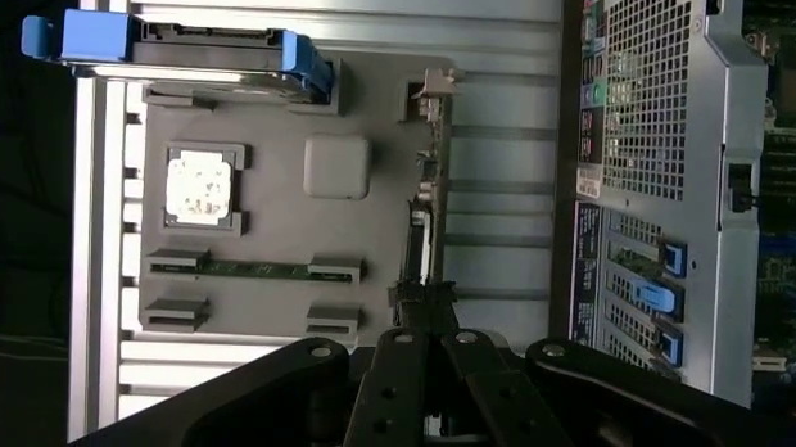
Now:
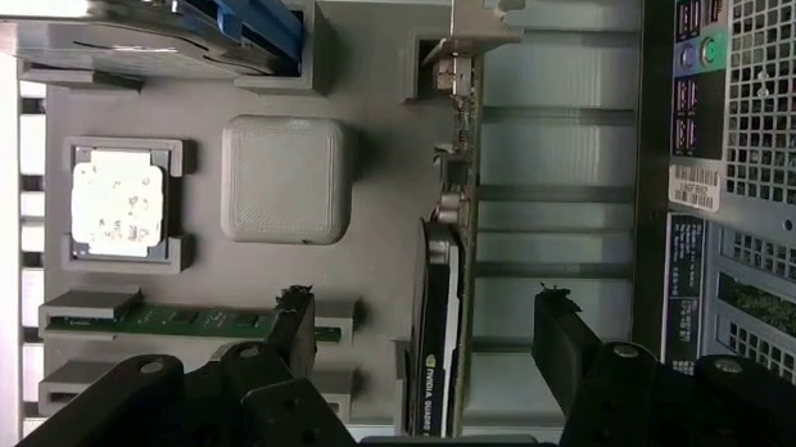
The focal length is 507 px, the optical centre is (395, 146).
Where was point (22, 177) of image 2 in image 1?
[124, 169]
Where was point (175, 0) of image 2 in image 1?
[286, 75]
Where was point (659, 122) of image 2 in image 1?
[570, 139]
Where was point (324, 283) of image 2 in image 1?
[338, 247]
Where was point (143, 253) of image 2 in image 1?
[214, 222]
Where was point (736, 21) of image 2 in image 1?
[609, 76]
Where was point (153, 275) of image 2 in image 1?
[220, 238]
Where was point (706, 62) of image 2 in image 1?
[596, 100]
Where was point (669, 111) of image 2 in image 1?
[578, 131]
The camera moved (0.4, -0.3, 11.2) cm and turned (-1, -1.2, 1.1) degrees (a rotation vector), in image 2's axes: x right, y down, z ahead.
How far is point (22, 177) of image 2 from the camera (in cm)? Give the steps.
In image 1: (124, 169)
Lens distortion: small
Corrected for the turn = (124, 169) rotated by (1, 1.2, -1.1) degrees = (138, 165)
Disparity in x = 138 - 22 = 116 px
Pixels from centre = 138 - 395 = -257 px
Depth = (focal length × move right - pixels from centre × move ahead) / disparity = (507 × 0.4 - (-257) × 11.2) / 116 = (202.8 - (-2878.4)) / 116 = 3081.2 / 116 = 26.6 cm
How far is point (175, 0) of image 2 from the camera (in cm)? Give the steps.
In image 1: (286, 75)
Lens distortion: small
Corrected for the turn = (286, 75) rotated by (1, 1.2, -1.1) degrees = (295, 68)
Disparity in x = 295 - 175 = 120 px
Pixels from centre = 295 - 395 = -100 px
Depth = (focal length × move right - pixels from centre × move ahead) / disparity = (507 × 0.4 - (-100) × 11.2) / 120 = (202.8 - (-1120)) / 120 = 1322.8 / 120 = 11.0 cm
